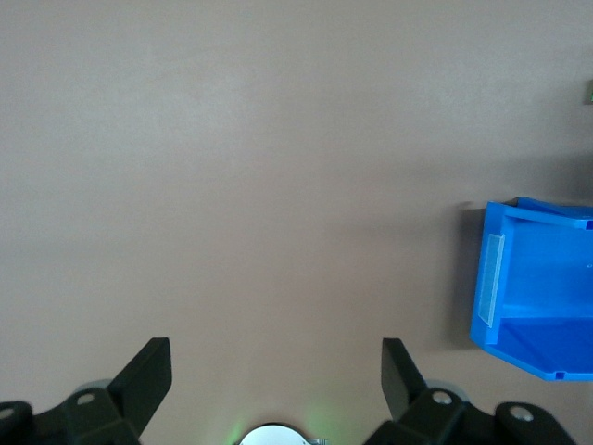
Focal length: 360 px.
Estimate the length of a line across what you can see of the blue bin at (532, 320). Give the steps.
True size ≈ 26.5 cm
Edges: (531, 199), (531, 373)
Size in the image = 373 − 199 = 174 px
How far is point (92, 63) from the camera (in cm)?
54.8
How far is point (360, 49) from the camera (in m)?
0.534
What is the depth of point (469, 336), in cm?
64.9
